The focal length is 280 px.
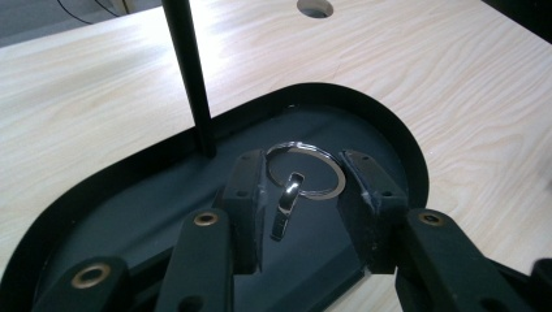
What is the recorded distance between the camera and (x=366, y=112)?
0.267m

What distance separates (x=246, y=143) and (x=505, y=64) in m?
0.340

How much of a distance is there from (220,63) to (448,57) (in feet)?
0.893

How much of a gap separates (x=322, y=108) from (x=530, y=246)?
0.686 ft

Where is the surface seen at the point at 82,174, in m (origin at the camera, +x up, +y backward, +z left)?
(-0.015, -0.222, 0.153)

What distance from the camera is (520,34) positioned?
0.383 meters

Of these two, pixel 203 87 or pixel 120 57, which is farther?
pixel 120 57

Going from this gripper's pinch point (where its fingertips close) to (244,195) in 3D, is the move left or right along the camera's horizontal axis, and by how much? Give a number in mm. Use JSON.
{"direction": "left", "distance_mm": 18}

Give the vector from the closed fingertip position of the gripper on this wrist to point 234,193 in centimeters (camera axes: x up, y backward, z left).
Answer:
(-0.3, 3.6, 2.1)

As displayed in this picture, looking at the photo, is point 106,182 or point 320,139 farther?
point 320,139

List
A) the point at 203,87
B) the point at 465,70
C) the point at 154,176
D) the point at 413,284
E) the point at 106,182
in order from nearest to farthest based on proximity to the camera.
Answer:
the point at 413,284 < the point at 203,87 < the point at 106,182 < the point at 154,176 < the point at 465,70

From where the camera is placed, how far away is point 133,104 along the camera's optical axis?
0.260 m

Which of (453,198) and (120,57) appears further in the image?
(120,57)

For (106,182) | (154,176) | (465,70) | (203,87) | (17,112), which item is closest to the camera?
(203,87)

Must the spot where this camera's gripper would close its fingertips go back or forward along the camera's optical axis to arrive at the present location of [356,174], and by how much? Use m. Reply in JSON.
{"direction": "back", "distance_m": 0.024}

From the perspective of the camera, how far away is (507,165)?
0.269 m

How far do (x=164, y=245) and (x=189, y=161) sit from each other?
0.068 metres

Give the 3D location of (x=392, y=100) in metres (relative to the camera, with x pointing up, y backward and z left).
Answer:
(0.058, -0.296, -0.122)

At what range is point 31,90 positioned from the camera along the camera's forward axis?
0.257 m

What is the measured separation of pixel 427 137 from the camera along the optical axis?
0.276 m

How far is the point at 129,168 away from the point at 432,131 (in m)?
0.275

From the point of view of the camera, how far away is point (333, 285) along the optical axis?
0.652 feet

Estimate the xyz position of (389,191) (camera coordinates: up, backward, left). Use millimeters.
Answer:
(-10, -77, -31)

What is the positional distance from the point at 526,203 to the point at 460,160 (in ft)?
0.211

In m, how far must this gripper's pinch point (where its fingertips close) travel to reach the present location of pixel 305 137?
0.148

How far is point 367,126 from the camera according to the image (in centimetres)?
27.3

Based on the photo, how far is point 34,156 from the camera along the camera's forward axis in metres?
0.225
